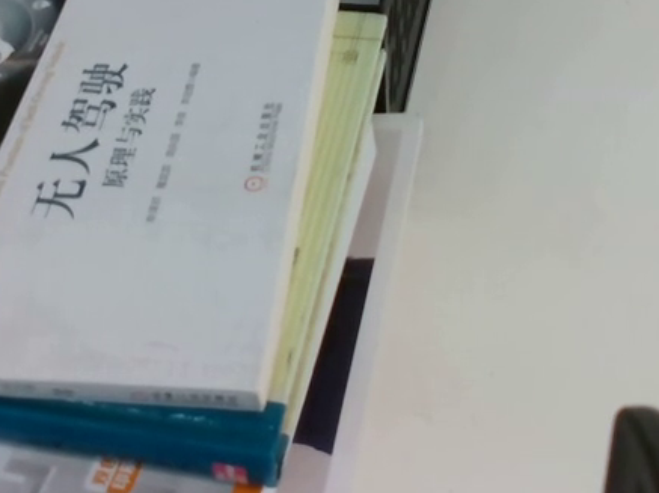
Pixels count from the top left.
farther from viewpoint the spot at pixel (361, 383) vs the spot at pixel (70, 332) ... the spot at pixel (361, 383)
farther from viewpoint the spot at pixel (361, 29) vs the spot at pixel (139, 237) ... the spot at pixel (361, 29)
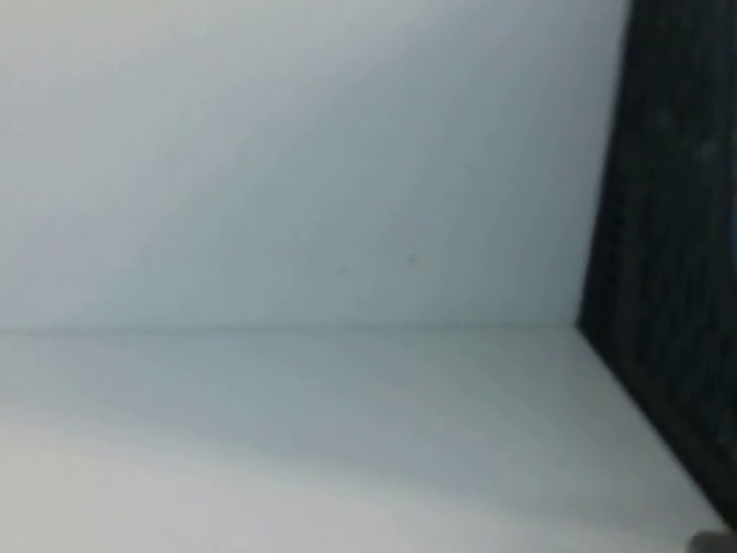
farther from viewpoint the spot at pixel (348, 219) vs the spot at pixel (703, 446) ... the spot at pixel (348, 219)
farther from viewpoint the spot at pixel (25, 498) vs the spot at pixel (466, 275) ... the spot at pixel (466, 275)
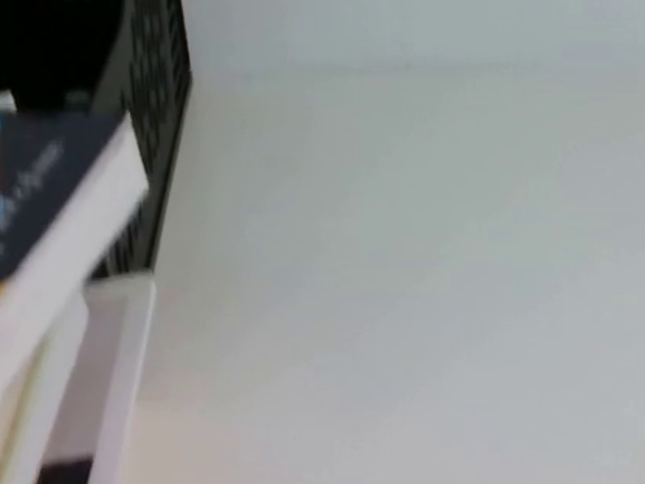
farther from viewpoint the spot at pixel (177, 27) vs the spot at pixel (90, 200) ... the spot at pixel (177, 27)
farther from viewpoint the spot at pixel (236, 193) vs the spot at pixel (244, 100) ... the spot at pixel (244, 100)
